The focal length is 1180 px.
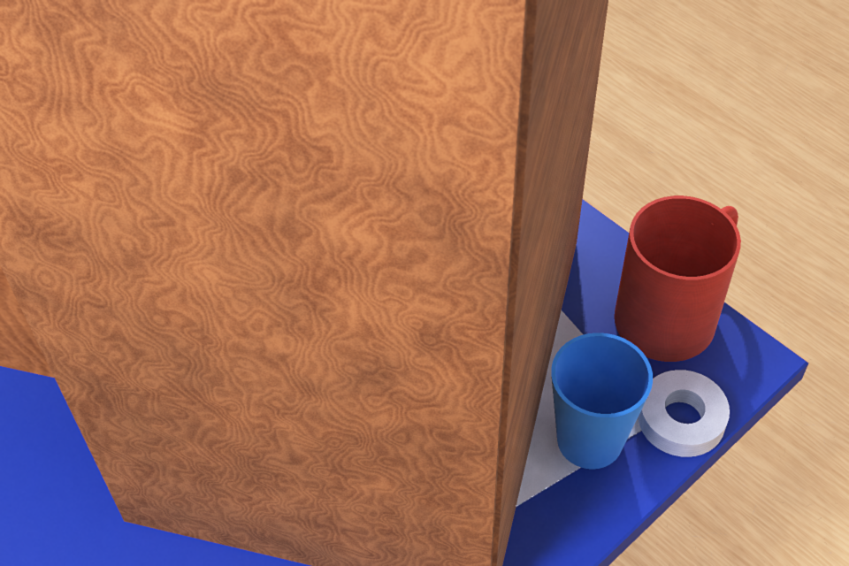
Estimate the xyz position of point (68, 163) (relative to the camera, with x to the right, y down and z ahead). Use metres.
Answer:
(-0.171, -0.058, 0.569)

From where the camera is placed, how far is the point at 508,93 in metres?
0.461

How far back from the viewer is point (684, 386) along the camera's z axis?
0.952 metres

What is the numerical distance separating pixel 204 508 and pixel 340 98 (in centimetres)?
45.2

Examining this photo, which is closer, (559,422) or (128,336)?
(128,336)

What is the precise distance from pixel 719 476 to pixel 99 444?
1.012 meters

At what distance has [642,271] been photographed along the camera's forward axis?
923mm

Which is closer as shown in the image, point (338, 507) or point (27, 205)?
point (27, 205)

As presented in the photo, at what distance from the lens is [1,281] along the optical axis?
2.324 ft

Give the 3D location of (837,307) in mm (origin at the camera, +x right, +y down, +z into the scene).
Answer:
(616, 36, 1764)

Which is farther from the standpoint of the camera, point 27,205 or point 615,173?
point 615,173

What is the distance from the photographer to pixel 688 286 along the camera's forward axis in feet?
2.981

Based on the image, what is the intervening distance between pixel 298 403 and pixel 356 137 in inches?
9.39

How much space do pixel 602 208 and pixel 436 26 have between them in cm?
147.5

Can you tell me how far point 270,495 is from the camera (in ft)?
2.642

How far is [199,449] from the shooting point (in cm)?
77.7

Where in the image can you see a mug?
[669,300]

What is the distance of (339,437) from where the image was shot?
71.6 cm
